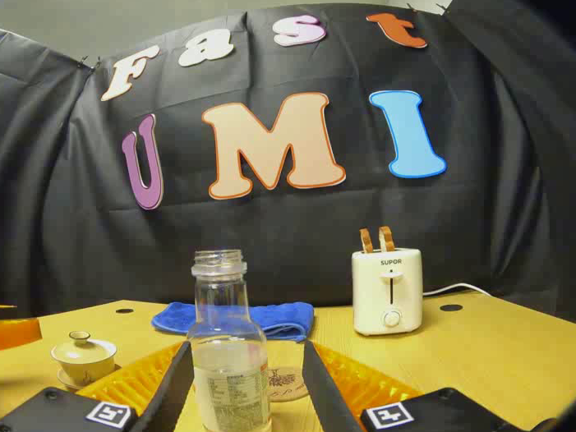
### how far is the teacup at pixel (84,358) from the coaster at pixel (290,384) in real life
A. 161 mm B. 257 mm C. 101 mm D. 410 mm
B

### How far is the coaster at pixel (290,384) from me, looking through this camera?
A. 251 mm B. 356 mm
A

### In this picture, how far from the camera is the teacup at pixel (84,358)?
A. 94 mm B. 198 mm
B

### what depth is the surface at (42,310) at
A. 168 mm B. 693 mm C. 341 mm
B

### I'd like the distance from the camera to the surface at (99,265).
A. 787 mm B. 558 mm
A

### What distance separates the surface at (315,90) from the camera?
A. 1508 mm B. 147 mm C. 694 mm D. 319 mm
C

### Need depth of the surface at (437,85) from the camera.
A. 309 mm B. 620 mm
B

